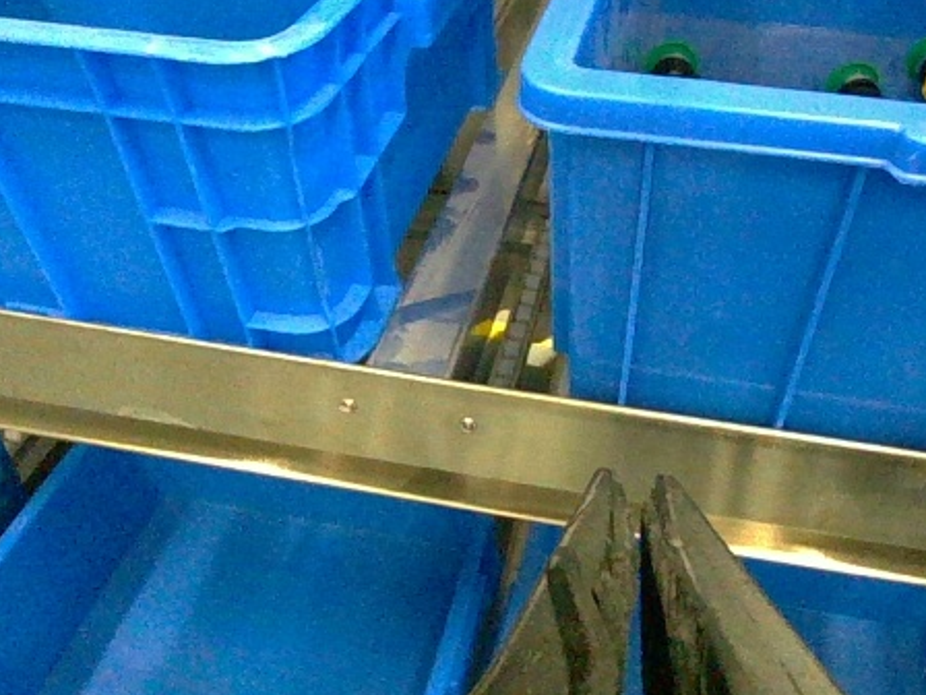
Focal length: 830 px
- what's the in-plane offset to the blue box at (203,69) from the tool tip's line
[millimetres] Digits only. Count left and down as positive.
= 131, 0
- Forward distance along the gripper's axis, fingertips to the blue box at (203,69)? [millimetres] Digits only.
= 210
